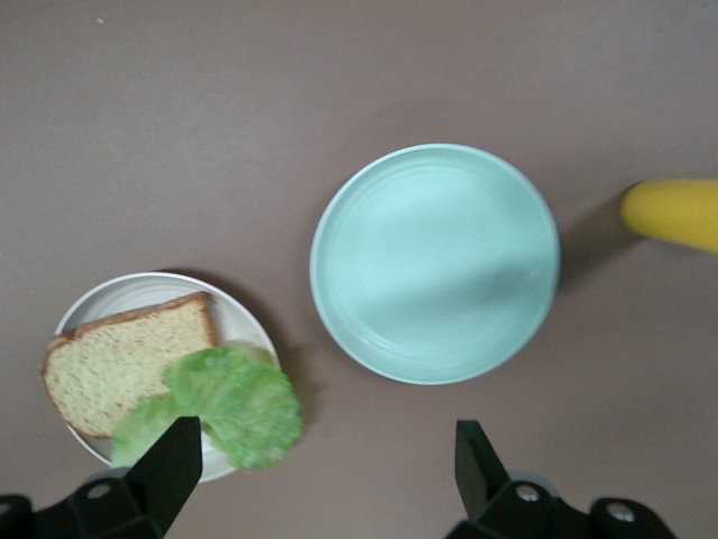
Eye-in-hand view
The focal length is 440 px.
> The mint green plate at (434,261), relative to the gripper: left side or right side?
Right, that's it.
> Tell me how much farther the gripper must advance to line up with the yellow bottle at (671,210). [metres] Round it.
That'd be 0.15 metres.
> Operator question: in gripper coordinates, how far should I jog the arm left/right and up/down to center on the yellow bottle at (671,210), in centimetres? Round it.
In gripper coordinates, pointing the fingers straight at the yellow bottle at (671,210) calls for a shift of 23 centimetres to the right and 9 centimetres up.
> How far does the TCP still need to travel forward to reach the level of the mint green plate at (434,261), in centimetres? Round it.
21 centimetres or so.
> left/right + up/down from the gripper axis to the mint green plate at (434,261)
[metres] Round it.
It's 0.07 metres to the right and 0.04 metres up.
